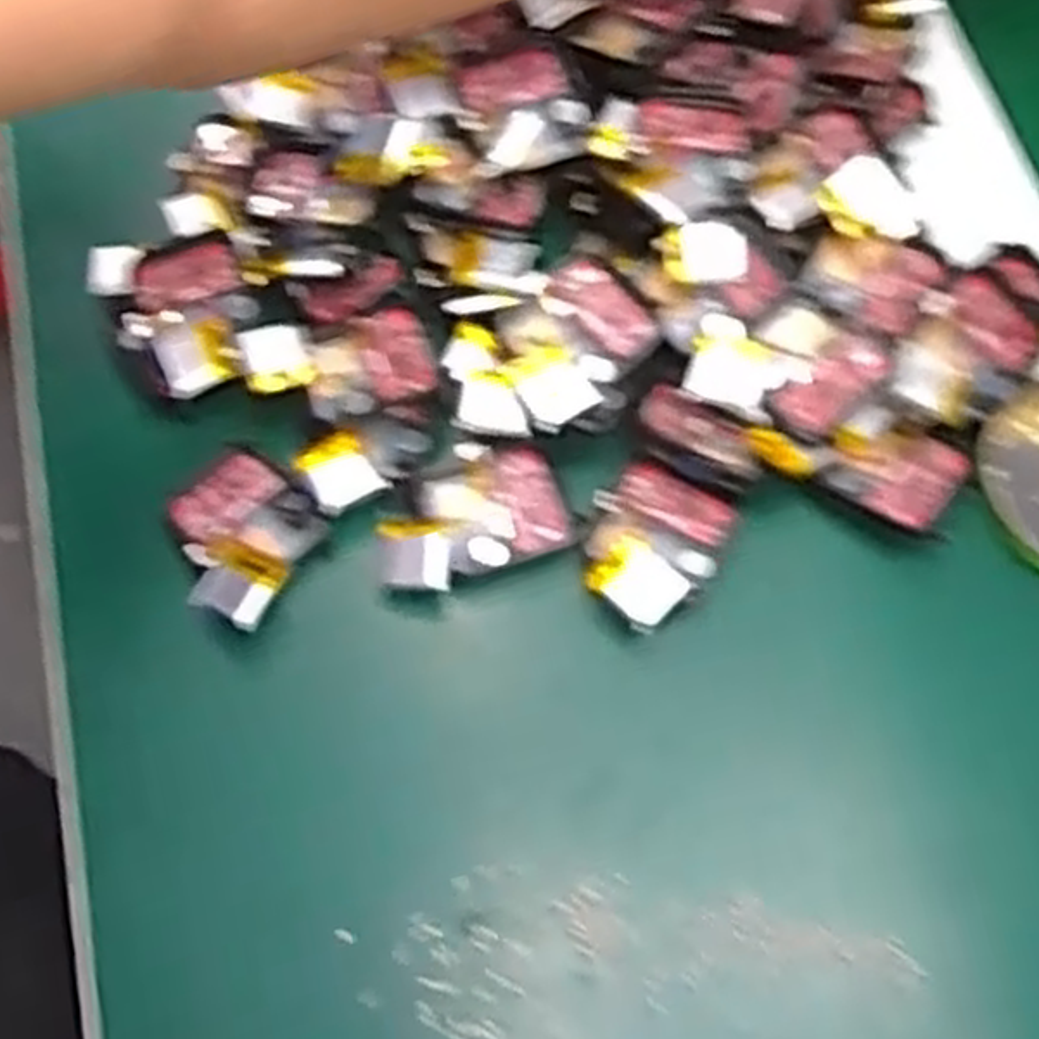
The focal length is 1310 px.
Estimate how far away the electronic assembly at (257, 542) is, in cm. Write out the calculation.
Edge pixels: (289, 475), (192, 604)
True size ≈ 4.7 cm
Size in the image = √((289 - 192)² + (604 - 475)²) = 161 px
Depth = focal length × true size / size in the image = 1310 × 4.7 / 161 = 38.2 cm
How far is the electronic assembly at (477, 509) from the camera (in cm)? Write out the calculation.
Edge pixels: (379, 526), (577, 526)
True size ≈ 5.8 cm
Size in the image = 577 - 379 = 198 px
Depth = focal length × true size / size in the image = 1310 × 5.8 / 198 = 38.4 cm
